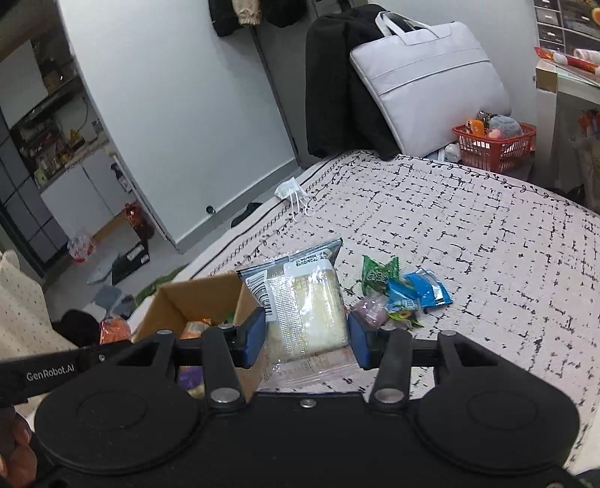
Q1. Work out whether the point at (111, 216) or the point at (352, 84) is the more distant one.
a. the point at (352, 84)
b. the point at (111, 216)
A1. b. the point at (111, 216)

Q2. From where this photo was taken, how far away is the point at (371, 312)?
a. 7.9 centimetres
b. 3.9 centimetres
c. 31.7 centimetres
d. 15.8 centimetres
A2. c. 31.7 centimetres

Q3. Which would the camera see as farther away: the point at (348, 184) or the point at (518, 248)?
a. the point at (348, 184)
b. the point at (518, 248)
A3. a. the point at (348, 184)

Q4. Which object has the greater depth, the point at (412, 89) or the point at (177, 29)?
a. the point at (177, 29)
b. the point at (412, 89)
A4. a. the point at (177, 29)

